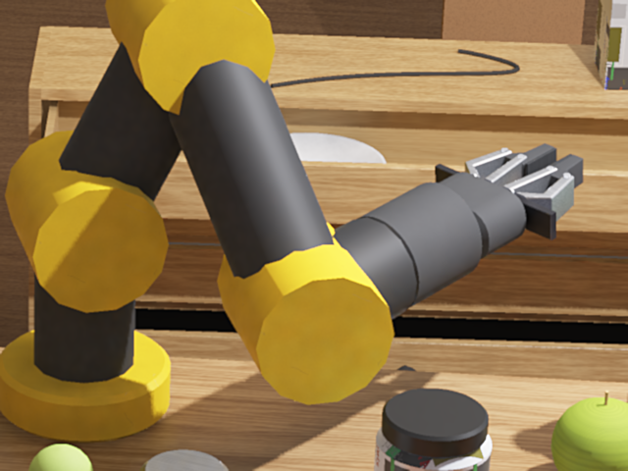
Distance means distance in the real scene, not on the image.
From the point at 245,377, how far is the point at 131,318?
122 millimetres

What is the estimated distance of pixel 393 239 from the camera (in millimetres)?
1895

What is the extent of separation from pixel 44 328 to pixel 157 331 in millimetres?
1257

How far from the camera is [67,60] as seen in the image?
10.564 ft

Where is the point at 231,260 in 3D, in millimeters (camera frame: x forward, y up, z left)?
(1876, -16, 54)

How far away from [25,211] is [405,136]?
1.325 metres

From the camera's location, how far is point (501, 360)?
3228 millimetres

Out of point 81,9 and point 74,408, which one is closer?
point 74,408

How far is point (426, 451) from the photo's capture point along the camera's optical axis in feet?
5.607

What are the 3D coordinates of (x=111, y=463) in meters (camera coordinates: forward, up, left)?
(1.938, -0.153, 0.136)

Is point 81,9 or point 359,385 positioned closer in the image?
point 359,385

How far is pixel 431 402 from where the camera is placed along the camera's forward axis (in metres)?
1.743

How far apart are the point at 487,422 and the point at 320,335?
6.08 inches

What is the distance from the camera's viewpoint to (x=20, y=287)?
12.035 ft

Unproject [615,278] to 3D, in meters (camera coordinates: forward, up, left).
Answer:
(3.241, -0.048, -0.339)

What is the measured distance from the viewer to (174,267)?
3225 millimetres

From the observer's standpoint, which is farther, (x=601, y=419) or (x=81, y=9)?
(x=81, y=9)

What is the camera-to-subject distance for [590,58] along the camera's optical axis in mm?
3294

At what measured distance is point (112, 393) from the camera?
6.409ft

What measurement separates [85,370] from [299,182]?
0.212 metres

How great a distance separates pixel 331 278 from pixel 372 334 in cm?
5.2
